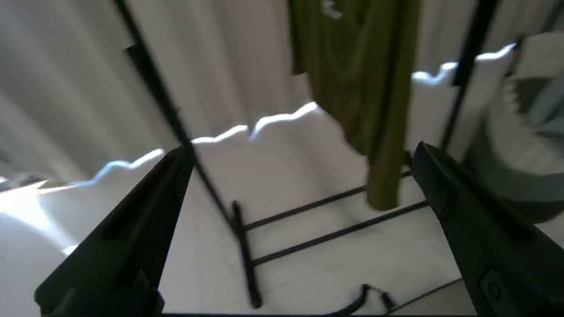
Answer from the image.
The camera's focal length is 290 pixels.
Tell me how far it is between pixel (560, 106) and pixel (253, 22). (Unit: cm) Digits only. 97
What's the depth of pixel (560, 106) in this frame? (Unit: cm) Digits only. 55
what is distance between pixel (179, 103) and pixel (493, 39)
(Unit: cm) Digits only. 162
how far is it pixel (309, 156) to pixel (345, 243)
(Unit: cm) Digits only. 43
